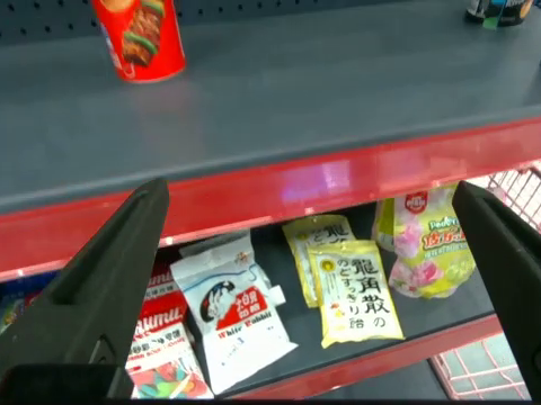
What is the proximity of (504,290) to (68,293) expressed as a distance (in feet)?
0.355

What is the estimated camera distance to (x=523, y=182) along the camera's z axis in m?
0.591

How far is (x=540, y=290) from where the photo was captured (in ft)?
0.267

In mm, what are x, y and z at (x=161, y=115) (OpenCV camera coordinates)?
(-88, -71, 306)

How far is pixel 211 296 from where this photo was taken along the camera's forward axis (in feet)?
1.980

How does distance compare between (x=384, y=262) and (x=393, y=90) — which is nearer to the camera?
(x=393, y=90)

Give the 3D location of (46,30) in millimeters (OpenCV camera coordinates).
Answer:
(-258, -199, 441)

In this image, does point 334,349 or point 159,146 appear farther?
point 334,349

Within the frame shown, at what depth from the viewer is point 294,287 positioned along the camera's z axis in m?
0.660

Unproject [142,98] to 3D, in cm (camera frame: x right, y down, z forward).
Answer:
(-11.2, -9.1, 33.1)

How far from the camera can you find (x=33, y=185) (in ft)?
0.803

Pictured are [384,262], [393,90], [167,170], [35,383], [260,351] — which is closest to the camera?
[35,383]

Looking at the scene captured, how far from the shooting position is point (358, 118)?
0.284 meters

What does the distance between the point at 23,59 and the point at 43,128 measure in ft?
0.570

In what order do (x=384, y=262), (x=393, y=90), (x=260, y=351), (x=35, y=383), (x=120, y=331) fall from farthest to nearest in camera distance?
(x=384, y=262) → (x=260, y=351) → (x=393, y=90) → (x=120, y=331) → (x=35, y=383)

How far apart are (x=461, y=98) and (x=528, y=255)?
0.832 feet

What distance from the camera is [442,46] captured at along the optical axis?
1.289 ft

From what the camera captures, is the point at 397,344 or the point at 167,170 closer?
the point at 167,170

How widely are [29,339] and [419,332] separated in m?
0.636

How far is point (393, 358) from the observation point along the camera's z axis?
593mm

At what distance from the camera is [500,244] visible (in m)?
0.099

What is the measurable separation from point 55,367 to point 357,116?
265 millimetres

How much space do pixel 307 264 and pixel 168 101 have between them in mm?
436
